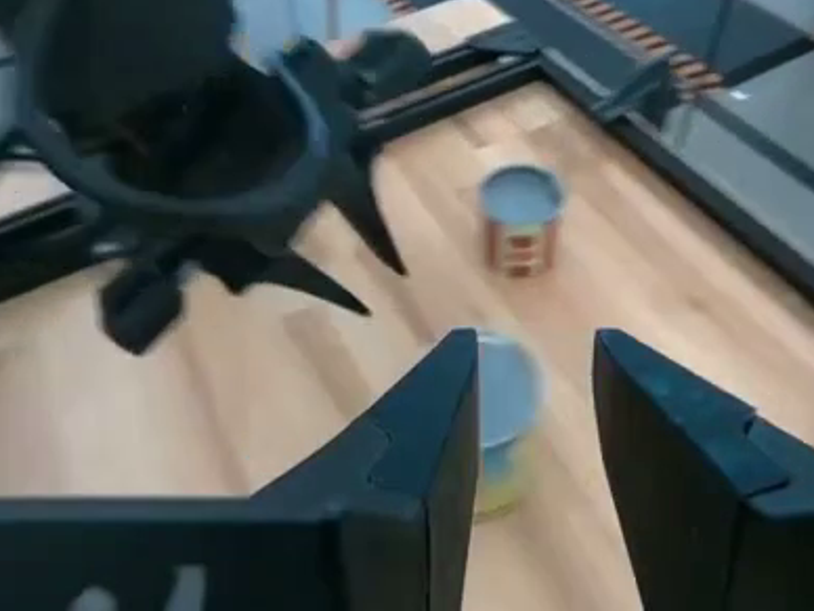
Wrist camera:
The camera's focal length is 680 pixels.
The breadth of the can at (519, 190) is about 0.050 meters.
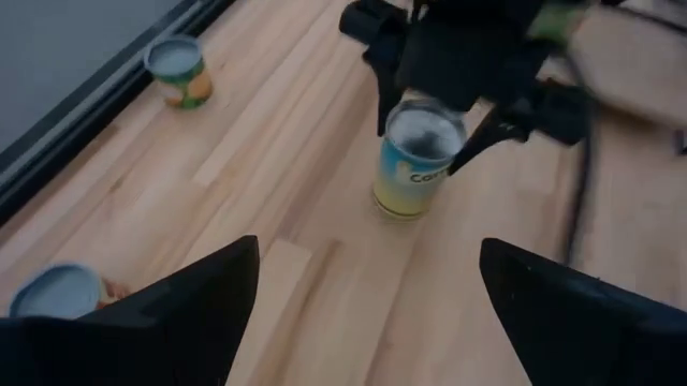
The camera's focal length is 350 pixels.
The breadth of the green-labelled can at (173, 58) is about 0.056 meters.
